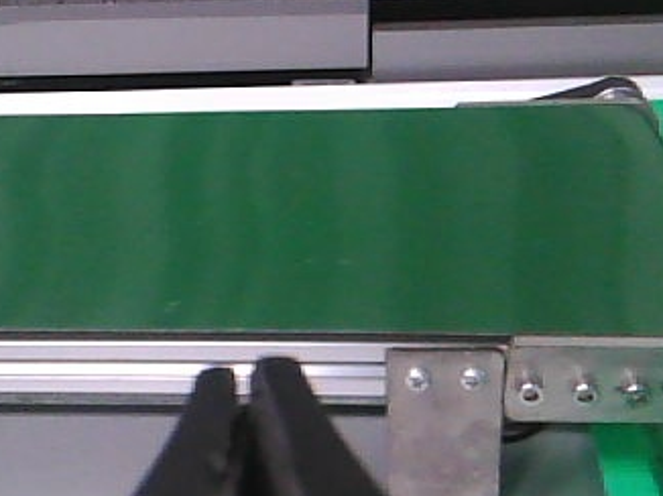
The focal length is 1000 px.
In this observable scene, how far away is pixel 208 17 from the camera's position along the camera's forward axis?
59.8 cm

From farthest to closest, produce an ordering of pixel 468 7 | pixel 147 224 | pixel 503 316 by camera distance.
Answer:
1. pixel 468 7
2. pixel 147 224
3. pixel 503 316

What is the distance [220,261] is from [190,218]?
0.031 meters

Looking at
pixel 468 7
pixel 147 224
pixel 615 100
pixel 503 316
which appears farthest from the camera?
pixel 468 7

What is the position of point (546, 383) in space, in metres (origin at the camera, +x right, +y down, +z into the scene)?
(0.060, 0.038, 0.297)

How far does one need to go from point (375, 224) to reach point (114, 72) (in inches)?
12.91

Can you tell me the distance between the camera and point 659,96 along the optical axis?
583 mm

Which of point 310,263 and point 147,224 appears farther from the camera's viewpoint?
point 147,224

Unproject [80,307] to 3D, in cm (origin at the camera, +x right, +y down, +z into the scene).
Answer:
(-7.9, 1.9, 31.1)

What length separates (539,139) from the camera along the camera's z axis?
0.399 meters

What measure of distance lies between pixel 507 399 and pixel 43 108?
39.9 centimetres

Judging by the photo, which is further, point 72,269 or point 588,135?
point 588,135

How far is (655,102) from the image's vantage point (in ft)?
1.668

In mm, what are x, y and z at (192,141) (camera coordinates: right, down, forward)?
(-57, -43, 403)

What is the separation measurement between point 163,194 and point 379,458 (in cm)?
12.1

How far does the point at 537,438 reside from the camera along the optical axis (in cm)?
36.4

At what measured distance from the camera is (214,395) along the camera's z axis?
10.4 centimetres

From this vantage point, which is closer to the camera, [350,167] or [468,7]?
[350,167]

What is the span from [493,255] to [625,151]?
9.1 centimetres

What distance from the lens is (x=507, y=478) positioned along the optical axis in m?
0.348

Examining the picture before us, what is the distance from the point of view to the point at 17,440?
1.199 ft

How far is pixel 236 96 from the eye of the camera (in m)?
0.607

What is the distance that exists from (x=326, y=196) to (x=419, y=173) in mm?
38
